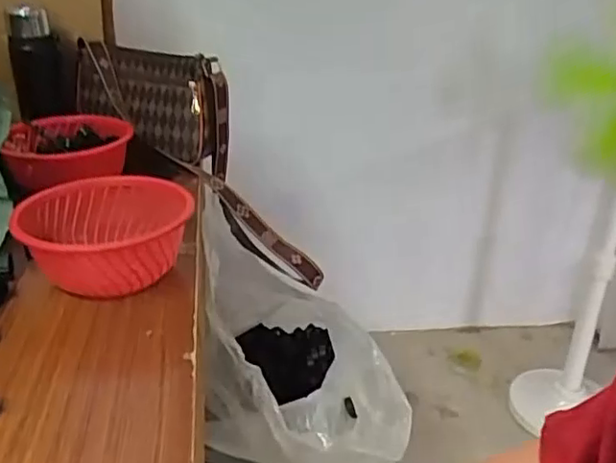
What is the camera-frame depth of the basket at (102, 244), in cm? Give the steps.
Edge pixels: (9, 227), (195, 206)
Actual size parallel to the image plane ≈ 20.6 cm
Apparent size = sqrt((195 - 9)^2 + (227 - 206)^2) = 187 px
Focal length ≈ 640 px
Depth = focal length * actual size / apparent size = 640 * 20.6 / 187 = 70.5 cm
